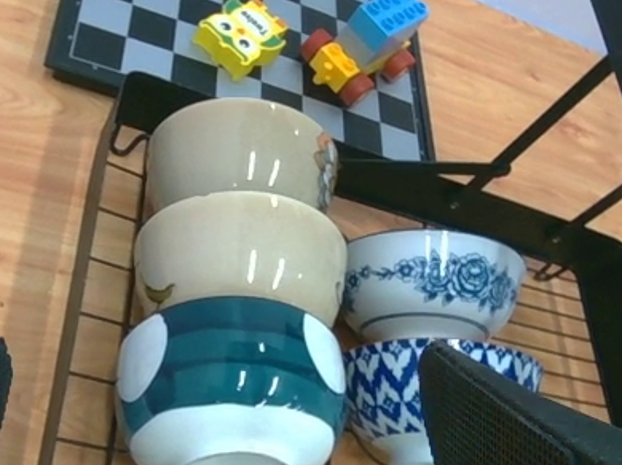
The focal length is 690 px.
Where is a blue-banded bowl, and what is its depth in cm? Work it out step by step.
Pixel: (232, 378)
Edge pixels: (117, 401), (343, 401)
Span in the image = 343 - 117 = 226 px
Real span ~ 10.3 cm
Distance from the camera = focal length * real span / span in the image = 690 * 10.3 / 226 = 31.4 cm
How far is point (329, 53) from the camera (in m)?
0.531
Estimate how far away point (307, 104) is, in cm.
53.7
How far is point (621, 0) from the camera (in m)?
0.299
